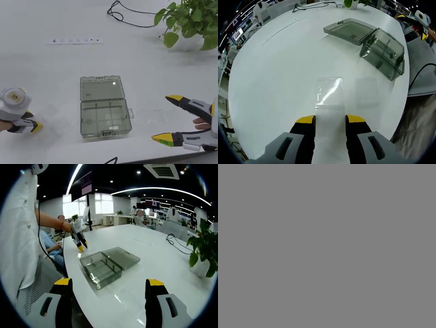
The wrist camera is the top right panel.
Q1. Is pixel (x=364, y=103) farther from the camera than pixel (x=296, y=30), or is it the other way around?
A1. Farther: pixel (x=296, y=30)

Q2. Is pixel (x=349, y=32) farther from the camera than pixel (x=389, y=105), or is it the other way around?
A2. Farther: pixel (x=349, y=32)

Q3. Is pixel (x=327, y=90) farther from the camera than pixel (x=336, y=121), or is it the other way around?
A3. Farther: pixel (x=327, y=90)

